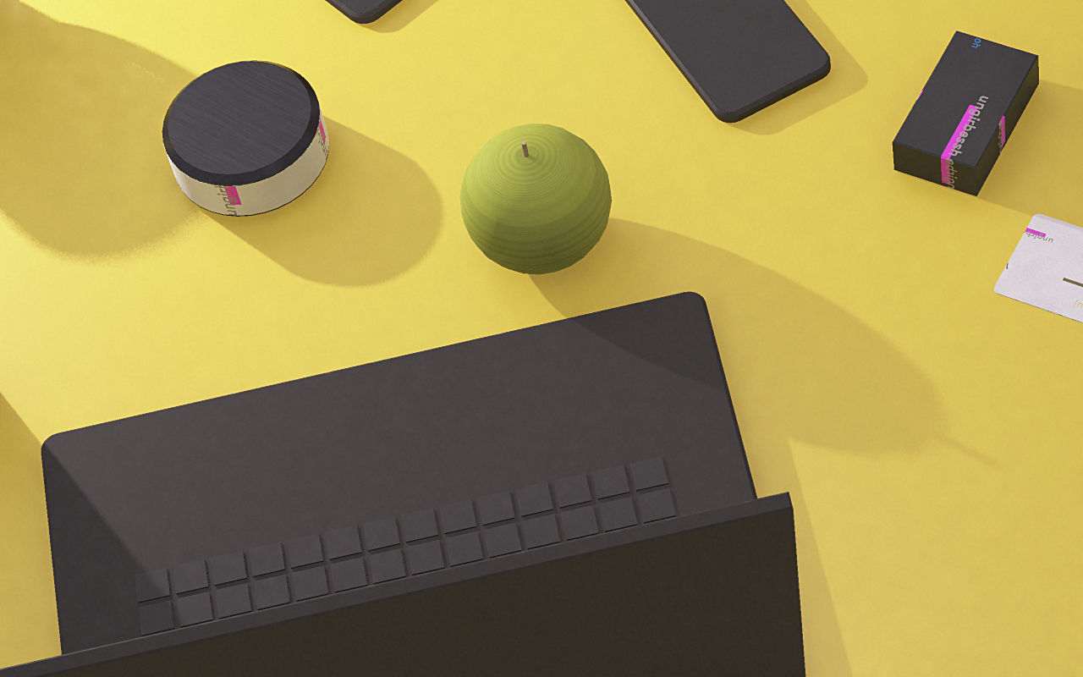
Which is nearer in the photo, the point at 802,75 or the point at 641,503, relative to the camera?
the point at 641,503

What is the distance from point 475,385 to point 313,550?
120 millimetres

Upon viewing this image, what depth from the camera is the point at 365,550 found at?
154.3 cm

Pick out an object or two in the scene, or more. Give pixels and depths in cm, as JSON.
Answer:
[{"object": "laptop", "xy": [430, 504], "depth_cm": 155.3}]

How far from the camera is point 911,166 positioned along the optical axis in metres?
1.639

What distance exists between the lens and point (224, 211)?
1683mm

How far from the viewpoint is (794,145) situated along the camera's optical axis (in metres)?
1.668

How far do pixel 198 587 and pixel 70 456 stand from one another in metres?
0.109

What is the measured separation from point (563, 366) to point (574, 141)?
0.115m

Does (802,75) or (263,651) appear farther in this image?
(802,75)

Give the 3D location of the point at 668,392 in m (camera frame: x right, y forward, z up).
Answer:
(0.063, 1.573, -0.027)

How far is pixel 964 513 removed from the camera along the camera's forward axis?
152.5 centimetres

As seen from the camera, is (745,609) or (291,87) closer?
(745,609)

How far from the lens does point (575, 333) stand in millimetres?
1601

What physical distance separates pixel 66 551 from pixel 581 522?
255 millimetres

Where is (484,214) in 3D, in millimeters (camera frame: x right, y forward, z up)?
(-29, 1598, 62)

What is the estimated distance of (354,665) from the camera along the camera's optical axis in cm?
134.0

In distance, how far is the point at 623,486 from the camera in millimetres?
1544
